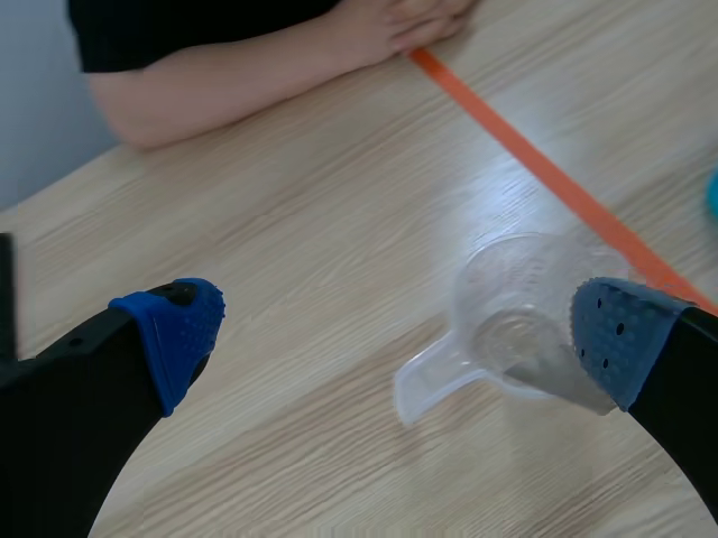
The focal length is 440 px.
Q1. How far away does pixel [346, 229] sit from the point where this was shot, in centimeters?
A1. Depth: 39.6 cm.

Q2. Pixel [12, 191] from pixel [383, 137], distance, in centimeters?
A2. About 53.0 cm.

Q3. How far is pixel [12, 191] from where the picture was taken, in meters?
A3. Approximately 0.601 m.

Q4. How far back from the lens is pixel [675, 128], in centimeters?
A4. About 36.2 cm.

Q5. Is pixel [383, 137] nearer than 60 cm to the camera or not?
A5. yes

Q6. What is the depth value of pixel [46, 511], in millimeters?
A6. 64 mm.

